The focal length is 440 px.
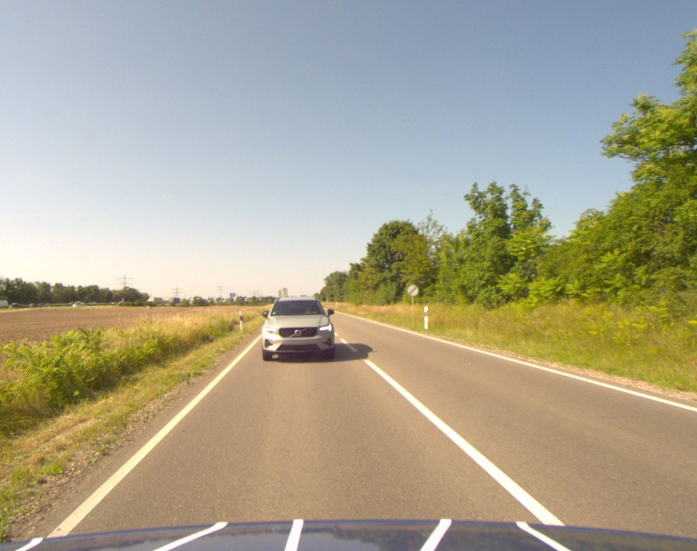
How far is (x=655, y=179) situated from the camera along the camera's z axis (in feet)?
48.2

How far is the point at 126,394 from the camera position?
7841 mm

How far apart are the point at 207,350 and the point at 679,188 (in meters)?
15.3

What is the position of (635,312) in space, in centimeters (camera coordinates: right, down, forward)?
(821, 115, 1371)

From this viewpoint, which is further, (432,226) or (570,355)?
(432,226)

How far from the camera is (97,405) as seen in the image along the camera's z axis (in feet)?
23.4

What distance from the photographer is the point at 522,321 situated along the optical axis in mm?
17553

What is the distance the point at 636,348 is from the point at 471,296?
14670mm

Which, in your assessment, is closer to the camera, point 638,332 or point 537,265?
point 638,332

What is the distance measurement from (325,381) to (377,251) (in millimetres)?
36242

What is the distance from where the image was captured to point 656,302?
12156mm

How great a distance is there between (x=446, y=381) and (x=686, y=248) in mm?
8394

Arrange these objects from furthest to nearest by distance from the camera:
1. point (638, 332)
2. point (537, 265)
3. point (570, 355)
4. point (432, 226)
point (432, 226)
point (537, 265)
point (638, 332)
point (570, 355)

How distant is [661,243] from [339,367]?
32.4ft

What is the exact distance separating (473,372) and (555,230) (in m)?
12.2

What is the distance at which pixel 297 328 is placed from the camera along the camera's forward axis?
34.1 ft

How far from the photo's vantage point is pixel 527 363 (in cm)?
1113

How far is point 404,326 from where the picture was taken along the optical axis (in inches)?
957

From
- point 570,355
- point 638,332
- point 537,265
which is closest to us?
point 570,355

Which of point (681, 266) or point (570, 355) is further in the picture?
point (681, 266)

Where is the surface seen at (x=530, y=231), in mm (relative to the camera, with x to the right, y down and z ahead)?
(7521, -1758, 19682)

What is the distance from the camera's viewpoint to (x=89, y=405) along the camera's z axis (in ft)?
23.0

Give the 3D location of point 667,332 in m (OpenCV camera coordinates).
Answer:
(7.60, 1.43, 11.48)
